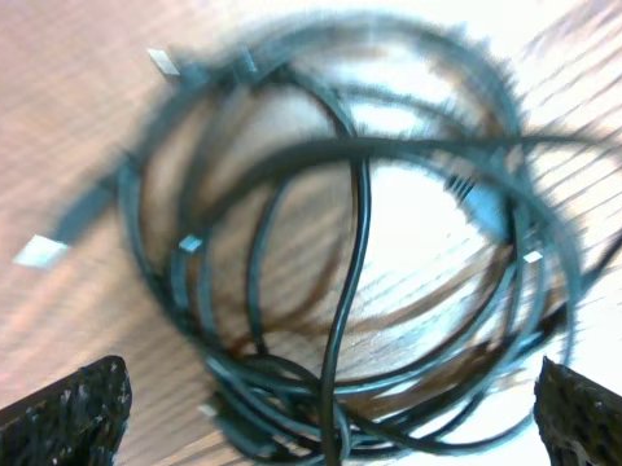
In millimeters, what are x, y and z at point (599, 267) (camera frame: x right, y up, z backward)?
(117, -14, -162)

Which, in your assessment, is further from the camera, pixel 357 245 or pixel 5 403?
pixel 5 403

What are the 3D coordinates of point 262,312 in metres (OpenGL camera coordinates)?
(-0.019, -0.032, -0.173)

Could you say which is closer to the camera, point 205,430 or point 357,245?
point 357,245

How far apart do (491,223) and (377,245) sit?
0.148ft

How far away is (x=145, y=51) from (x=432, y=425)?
188mm

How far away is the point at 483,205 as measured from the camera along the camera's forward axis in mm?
159

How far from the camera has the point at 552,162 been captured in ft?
0.513

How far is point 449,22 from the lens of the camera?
0.150 meters

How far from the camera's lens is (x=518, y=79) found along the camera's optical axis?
0.499 ft

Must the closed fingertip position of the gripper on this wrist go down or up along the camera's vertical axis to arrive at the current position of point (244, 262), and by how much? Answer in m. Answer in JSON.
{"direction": "up", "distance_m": 0.022}

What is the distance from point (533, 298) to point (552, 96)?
0.079 meters

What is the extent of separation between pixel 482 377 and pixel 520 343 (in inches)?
0.84

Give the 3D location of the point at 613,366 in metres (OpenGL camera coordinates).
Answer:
(0.128, -0.057, -0.169)

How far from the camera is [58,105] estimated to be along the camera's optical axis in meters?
0.163

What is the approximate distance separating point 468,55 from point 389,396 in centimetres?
14.0

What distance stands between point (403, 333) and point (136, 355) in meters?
0.111

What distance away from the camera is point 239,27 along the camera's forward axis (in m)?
0.155

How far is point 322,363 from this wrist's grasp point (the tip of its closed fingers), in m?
0.083

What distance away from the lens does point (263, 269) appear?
17.0 cm

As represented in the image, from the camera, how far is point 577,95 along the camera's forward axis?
0.498ft

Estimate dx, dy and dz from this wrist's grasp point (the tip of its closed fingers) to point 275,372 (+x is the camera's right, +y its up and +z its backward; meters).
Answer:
(-0.019, -0.022, -0.076)

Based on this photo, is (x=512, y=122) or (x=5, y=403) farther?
(x=5, y=403)

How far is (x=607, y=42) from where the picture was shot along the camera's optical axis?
14.8cm

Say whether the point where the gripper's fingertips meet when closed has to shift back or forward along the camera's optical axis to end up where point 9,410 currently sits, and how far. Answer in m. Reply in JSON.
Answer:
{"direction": "back", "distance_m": 0.026}
